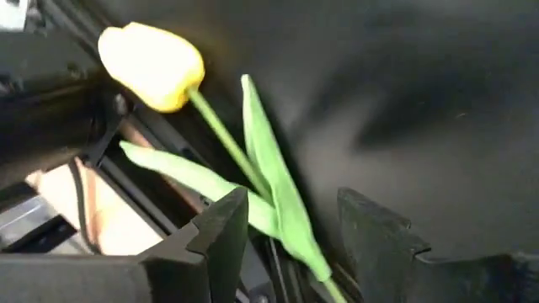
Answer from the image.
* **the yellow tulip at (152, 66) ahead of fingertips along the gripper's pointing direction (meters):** 0.03
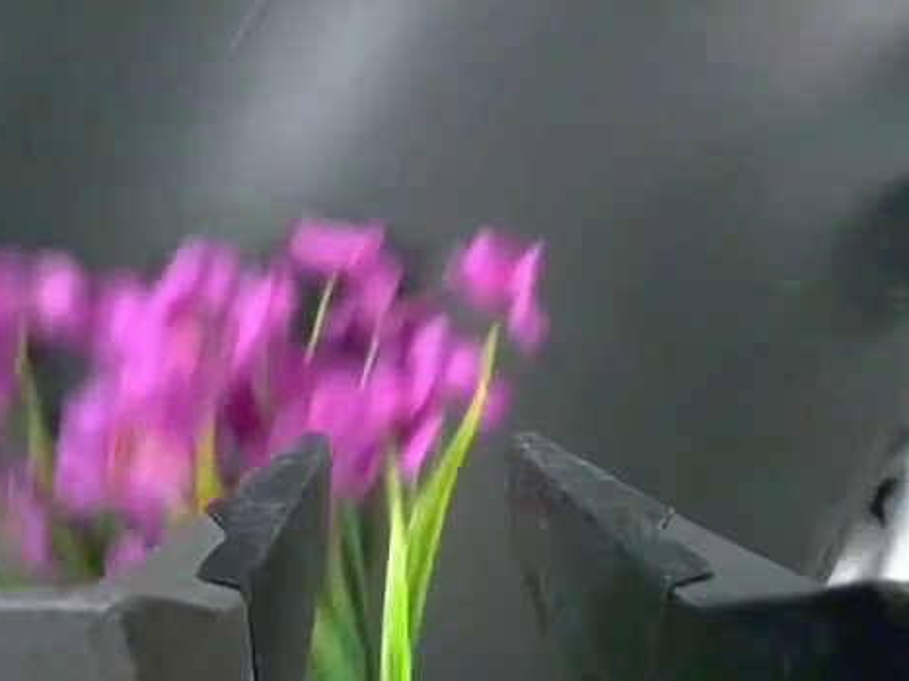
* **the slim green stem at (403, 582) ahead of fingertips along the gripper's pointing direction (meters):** 0.09
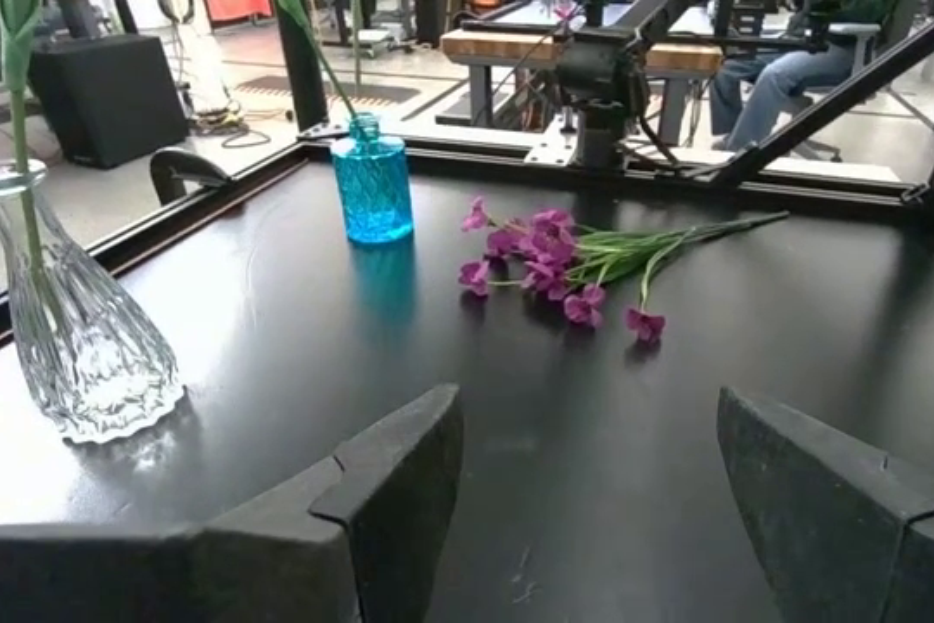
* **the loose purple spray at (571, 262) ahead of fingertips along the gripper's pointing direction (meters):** 0.35
